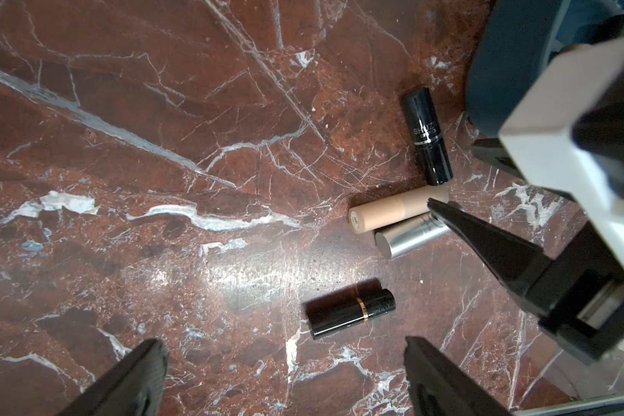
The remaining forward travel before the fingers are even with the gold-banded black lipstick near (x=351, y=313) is 9 cm.
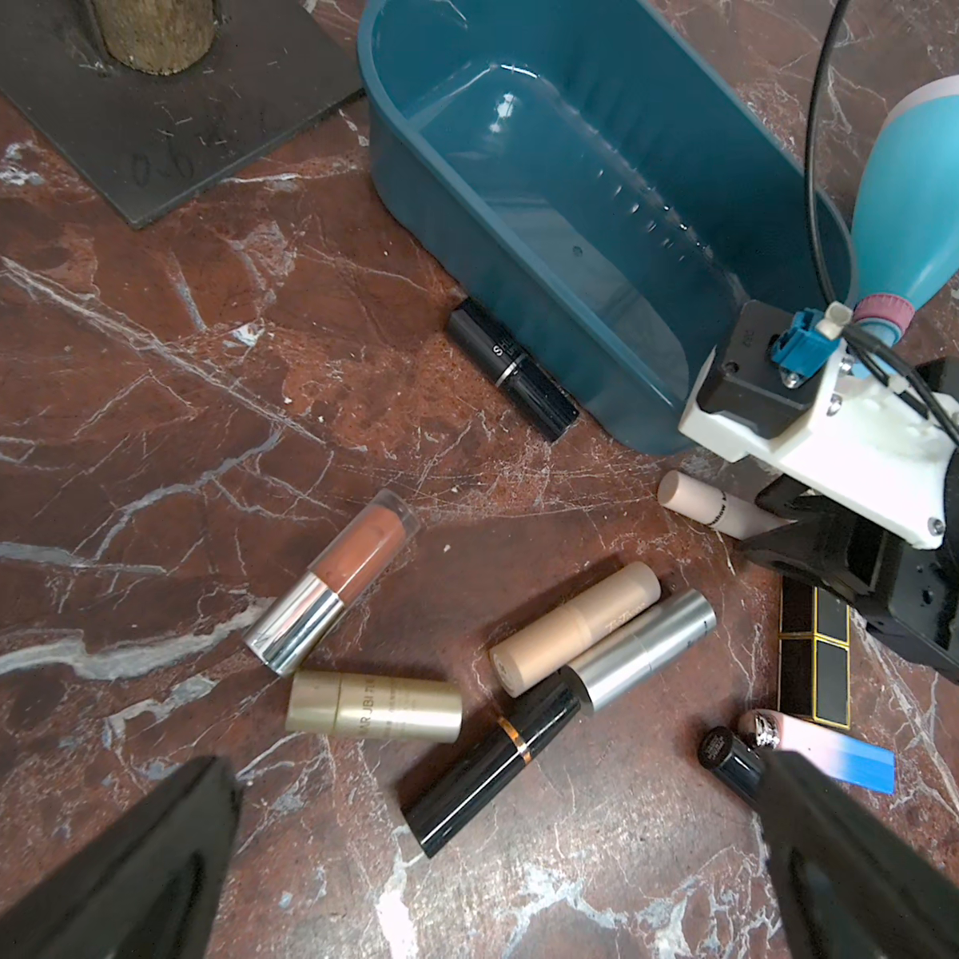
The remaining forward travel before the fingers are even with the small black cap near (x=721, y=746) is 10 cm.
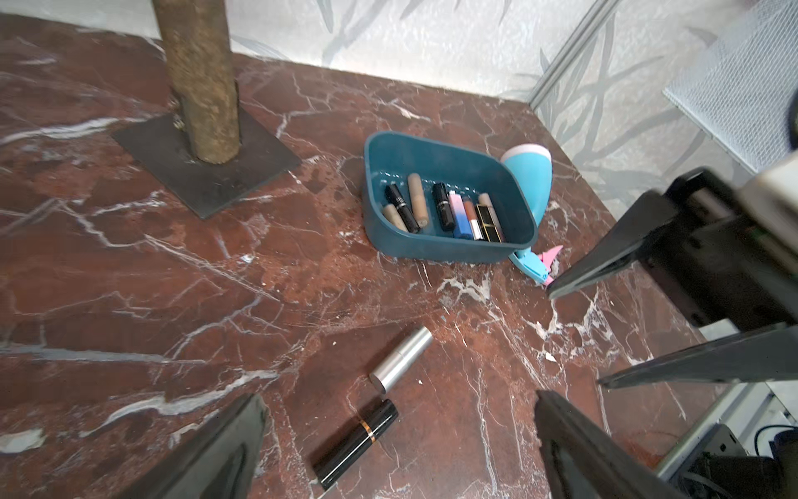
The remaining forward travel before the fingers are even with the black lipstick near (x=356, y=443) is 8 cm.
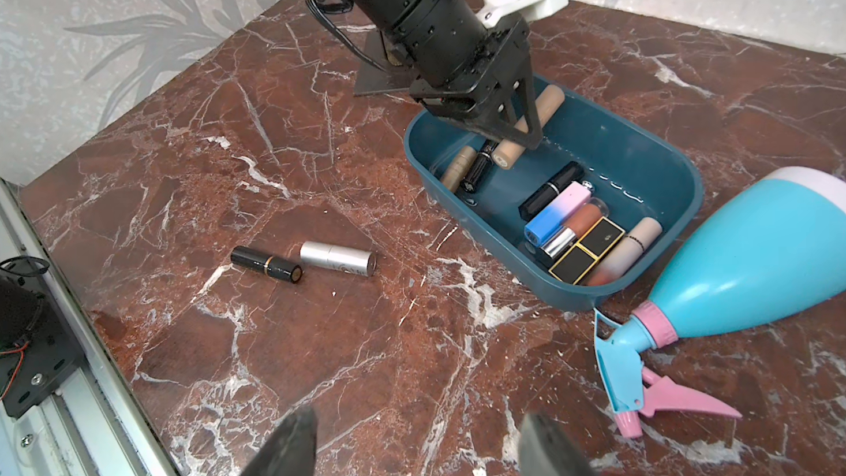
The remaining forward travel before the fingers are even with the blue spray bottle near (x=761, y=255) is 16 cm.
